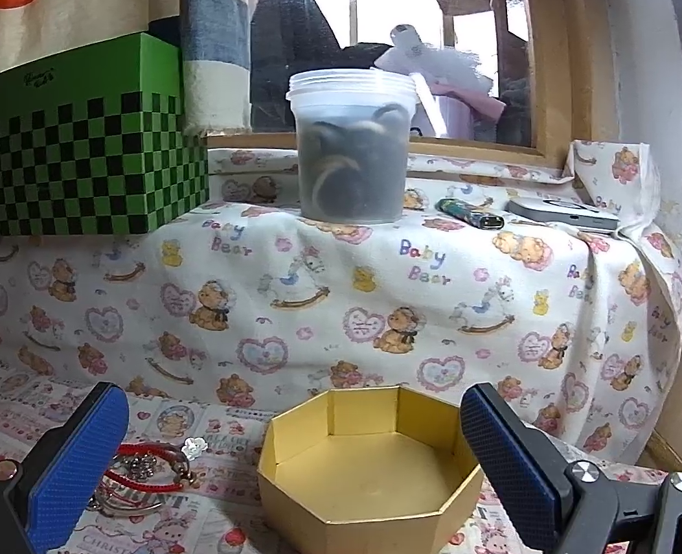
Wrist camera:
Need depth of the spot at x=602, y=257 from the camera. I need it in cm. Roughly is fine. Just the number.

25

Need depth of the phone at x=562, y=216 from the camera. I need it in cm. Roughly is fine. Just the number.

29

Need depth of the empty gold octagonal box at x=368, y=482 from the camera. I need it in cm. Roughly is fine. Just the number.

22

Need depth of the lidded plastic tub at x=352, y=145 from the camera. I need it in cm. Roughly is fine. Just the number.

25

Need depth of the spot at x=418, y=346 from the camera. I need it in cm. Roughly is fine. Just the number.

28

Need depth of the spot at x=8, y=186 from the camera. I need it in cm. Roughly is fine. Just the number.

22

